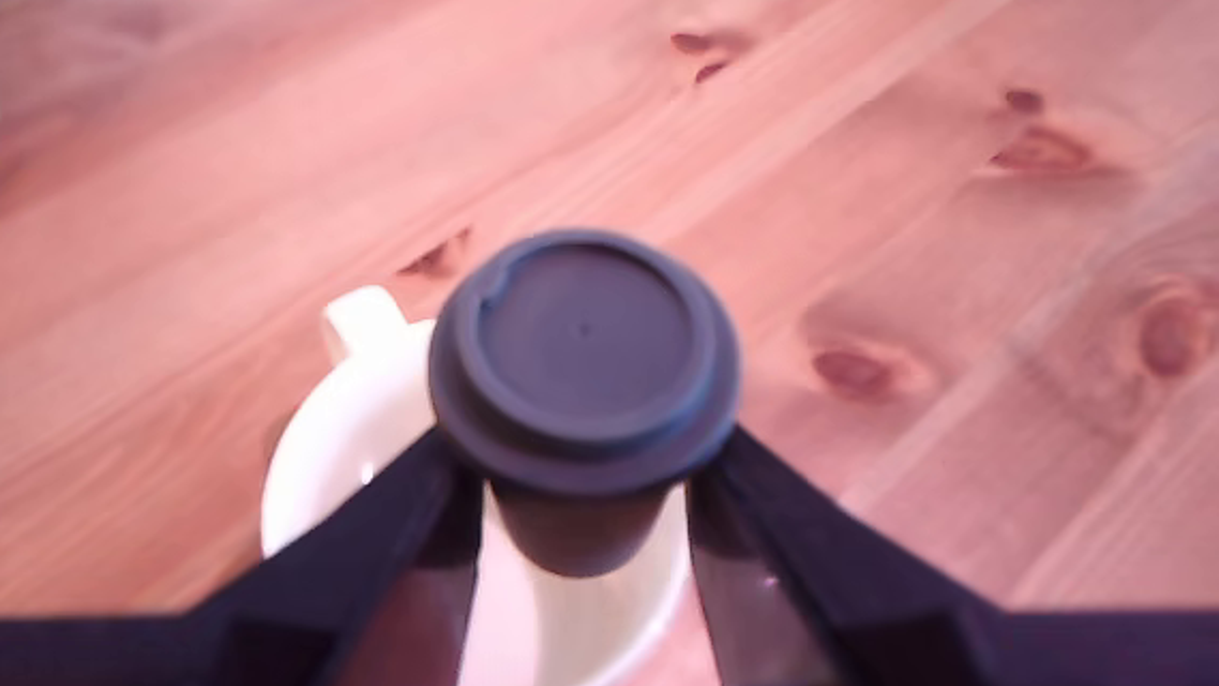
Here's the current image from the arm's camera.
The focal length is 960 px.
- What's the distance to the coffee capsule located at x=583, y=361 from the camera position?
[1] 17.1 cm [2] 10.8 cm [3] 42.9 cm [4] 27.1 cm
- 2
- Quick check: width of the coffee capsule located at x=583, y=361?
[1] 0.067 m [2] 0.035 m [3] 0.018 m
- 2
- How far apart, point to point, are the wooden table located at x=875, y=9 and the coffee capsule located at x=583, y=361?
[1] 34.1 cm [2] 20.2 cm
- 1
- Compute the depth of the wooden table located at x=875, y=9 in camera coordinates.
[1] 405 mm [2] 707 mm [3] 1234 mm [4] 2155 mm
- 1
